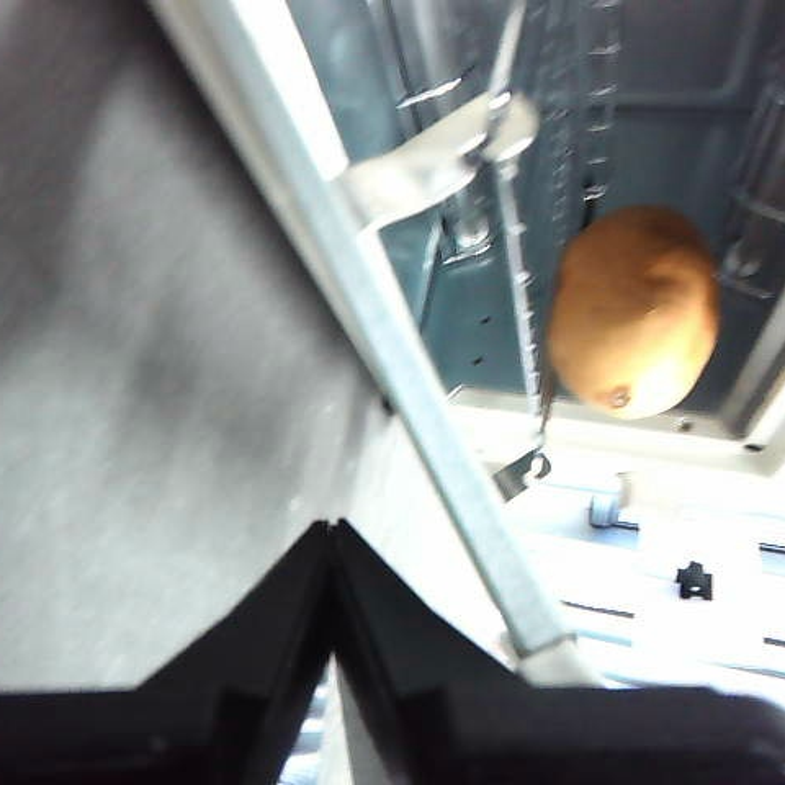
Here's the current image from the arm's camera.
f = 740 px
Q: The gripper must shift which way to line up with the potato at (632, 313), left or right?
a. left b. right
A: b. right
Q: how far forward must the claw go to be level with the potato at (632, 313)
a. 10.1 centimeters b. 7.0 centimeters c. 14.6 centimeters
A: c. 14.6 centimeters
